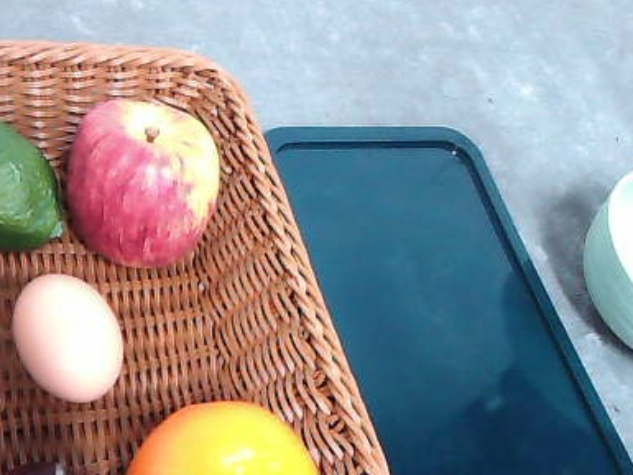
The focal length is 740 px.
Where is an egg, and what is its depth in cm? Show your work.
Pixel: (64, 326)
Endpoints: (67, 275), (67, 400)
Span in pixels = 400 − 275 = 125 px
Actual span ≈ 5.5 cm
Depth = focal length × actual span ÷ span in pixels = 740 × 5.5 ÷ 125 = 32.6 cm
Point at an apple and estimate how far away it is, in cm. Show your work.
Pixel: (145, 161)
Endpoints: (137, 266), (148, 102)
Span in pixels = √((148 − 137)² + (266 − 102)²) = 164 px
Actual span ≈ 7.6 cm
Depth = focal length × actual span ÷ span in pixels = 740 × 7.6 ÷ 164 = 34.3 cm
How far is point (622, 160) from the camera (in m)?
0.564
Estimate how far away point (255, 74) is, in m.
0.492
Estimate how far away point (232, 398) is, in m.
0.360
